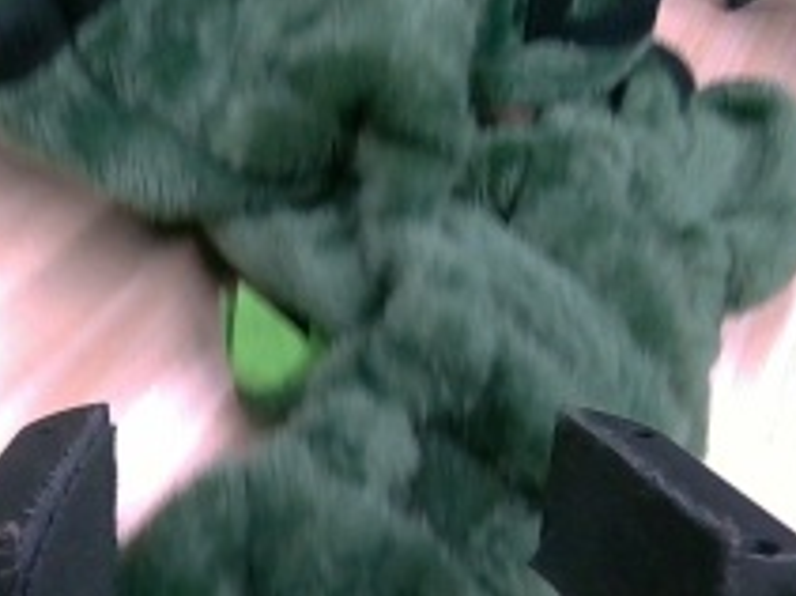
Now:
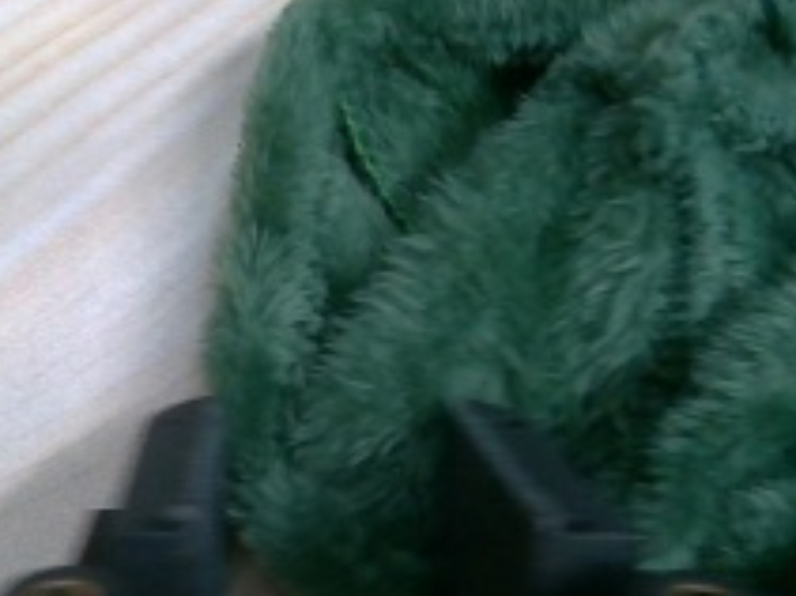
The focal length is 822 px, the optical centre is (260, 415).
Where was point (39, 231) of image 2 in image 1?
out of view
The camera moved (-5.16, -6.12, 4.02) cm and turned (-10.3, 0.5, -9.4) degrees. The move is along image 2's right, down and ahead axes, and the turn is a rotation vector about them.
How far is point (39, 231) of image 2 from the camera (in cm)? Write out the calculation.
Same point in image 1: out of view, so can't triangulate
Depth ≈ 12.2 cm
